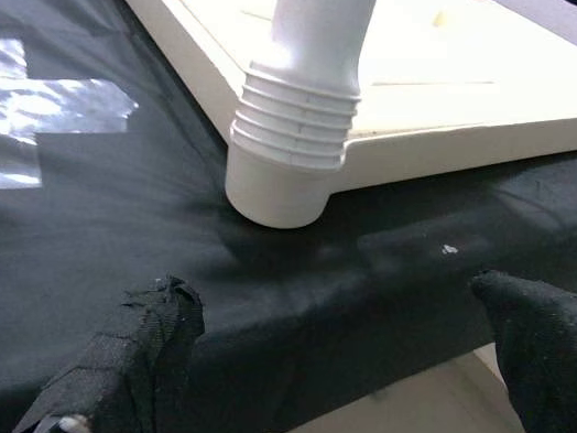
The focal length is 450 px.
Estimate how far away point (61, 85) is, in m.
0.252
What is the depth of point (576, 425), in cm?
7.1
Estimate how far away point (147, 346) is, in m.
0.075
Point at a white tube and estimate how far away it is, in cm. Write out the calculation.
Position in the image: (295, 114)
Endpoints: (245, 87), (353, 115)
Apparent size = √((353 − 245)² + (115 − 87)²) = 112 px
Physical size ≈ 4.7 cm
Distance = focal length × physical size / apparent size = 450 × 4.7 / 112 = 18.9 cm
